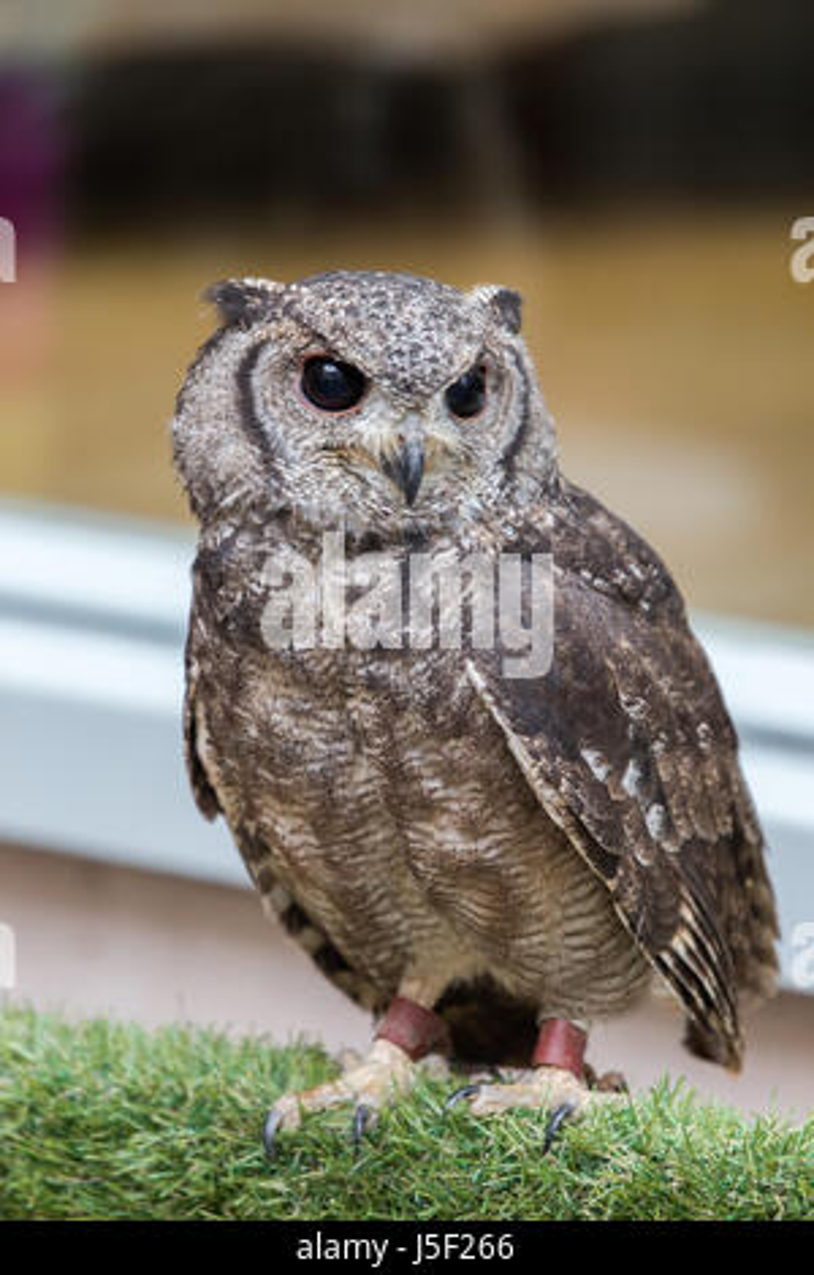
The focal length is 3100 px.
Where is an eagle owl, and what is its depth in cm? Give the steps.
Location: (443, 744)
Endpoints: (288, 288), (606, 1094)
Apparent size = √((606 − 288)² + (1094 − 288)²) = 866 px
Real size ≈ 37.0 cm
Distance = focal length × real size ÷ apparent size = 3100 × 37.0 ÷ 866 = 132.4 cm
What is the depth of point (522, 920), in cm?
136.0
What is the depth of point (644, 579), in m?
1.368
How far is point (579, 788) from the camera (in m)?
1.314
